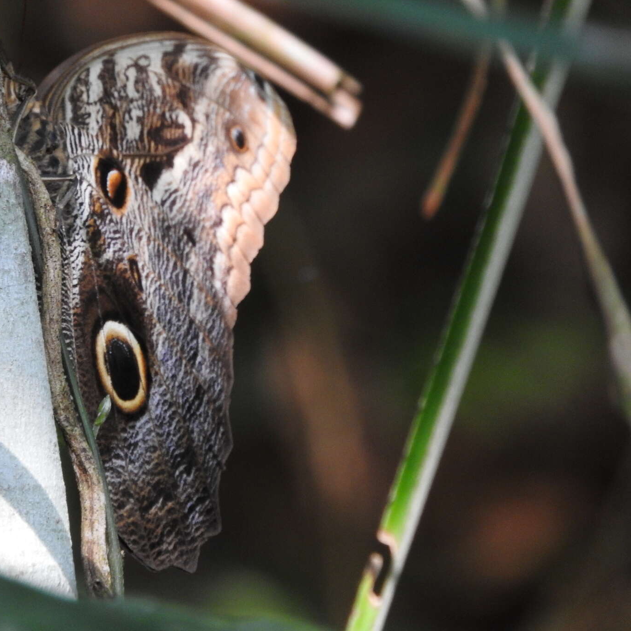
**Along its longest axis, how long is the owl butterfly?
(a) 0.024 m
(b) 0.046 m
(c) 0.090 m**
c

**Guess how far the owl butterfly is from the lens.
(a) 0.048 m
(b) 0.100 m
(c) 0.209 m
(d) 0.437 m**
c

